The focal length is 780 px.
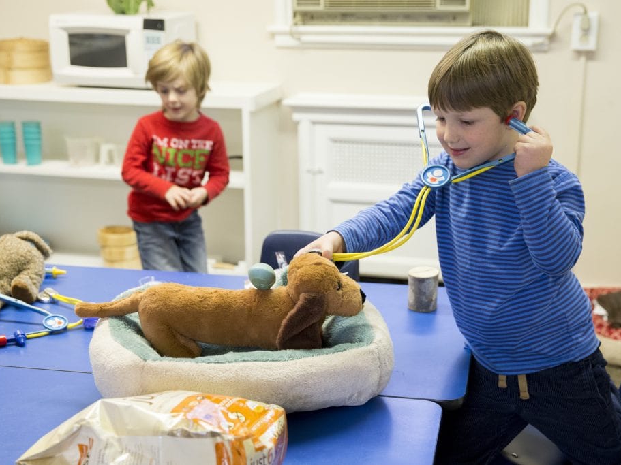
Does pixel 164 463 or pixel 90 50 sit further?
pixel 90 50

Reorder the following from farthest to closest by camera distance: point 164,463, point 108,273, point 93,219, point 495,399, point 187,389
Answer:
point 93,219 → point 108,273 → point 495,399 → point 187,389 → point 164,463

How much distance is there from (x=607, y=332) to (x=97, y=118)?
2271mm

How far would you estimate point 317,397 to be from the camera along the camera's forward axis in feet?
3.82

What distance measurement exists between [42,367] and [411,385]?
0.64 meters

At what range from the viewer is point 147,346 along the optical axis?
122cm

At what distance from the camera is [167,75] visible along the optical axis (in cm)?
236

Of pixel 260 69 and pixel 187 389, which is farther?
pixel 260 69

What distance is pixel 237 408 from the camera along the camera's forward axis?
1.00 m

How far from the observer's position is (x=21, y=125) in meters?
3.48

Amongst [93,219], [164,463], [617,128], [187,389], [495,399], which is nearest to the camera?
[164,463]

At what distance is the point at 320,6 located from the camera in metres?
3.14

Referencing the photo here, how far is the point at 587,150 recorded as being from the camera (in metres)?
3.07

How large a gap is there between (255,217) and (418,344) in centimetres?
170

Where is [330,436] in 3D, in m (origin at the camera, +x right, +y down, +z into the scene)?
(0.03, 0.30, 1.14)

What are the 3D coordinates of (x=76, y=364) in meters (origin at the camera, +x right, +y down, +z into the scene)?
(-0.41, 0.23, 1.38)

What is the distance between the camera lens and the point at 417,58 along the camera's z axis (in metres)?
3.14

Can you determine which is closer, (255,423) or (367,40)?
(255,423)

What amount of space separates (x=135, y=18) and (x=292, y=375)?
216cm

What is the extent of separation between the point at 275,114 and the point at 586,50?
49.6 inches

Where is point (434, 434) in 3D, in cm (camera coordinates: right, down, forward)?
(18, 30, 115)

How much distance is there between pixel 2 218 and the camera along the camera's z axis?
3681mm

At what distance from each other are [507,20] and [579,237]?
2.04 metres
